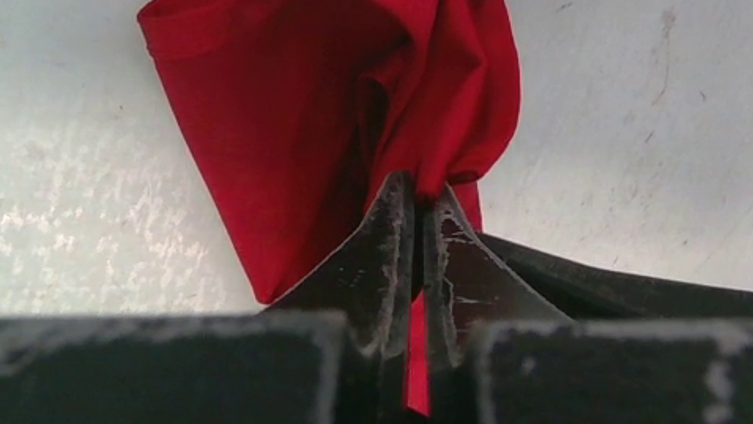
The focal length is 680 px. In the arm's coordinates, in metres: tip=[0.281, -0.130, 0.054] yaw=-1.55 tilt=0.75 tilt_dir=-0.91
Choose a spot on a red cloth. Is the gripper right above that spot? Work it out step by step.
Red cloth: at (336, 60)
Going straight down, the gripper lands at: (365, 152)
Gap right in the image ≈ -0.003 m
Gap up in the image ≈ 0.023 m
Image right, in the arm's axes = (cos(yaw), sin(yaw)) = (cos(-1.55), sin(-1.55)) = (0.021, -1.000)
Image up, in the arm's axes = (-sin(yaw), cos(yaw)) = (1.000, 0.021)
Move = gap right × image right + gap up × image up = -0.003 × (0.021, -1.000) + 0.023 × (1.000, 0.021) = (0.023, 0.003) m
New position = tip + move = (0.281, -0.130) + (0.023, 0.003) = (0.304, -0.127) m
Distance to move = √(0.023² + 0.003²) = 0.023 m
Lined up (within 0.02 m)? 0.023 ≥ 0.02, so no
